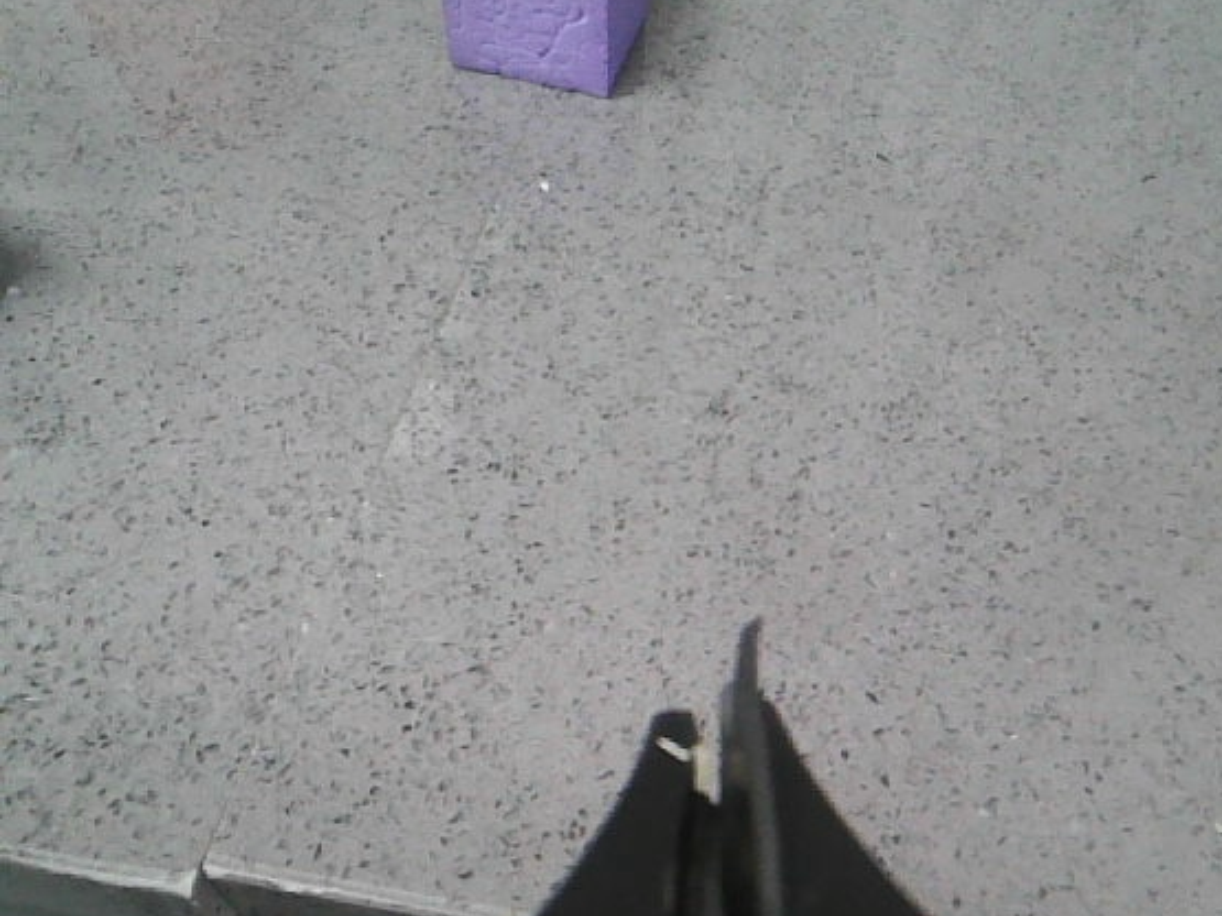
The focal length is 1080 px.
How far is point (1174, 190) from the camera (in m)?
0.38
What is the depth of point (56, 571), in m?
0.26
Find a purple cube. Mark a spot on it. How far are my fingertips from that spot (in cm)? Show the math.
Where the fingertips would meet: at (725, 791), depth ≈ 11.7 cm
Purple cube: at (569, 40), depth ≈ 37.7 cm
Forward = object depth - fingertip depth = 37.7 - 11.7 = 26.0 cm
Right of the fingertips ≈ -4.7 cm
Down from the fingertips ≈ -18.8 cm
Total distance = √(forward² + right² + down²) = √(26.0² + (-4.7)² + (-18.8)²) = 32.4 cm
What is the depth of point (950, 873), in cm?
23.2
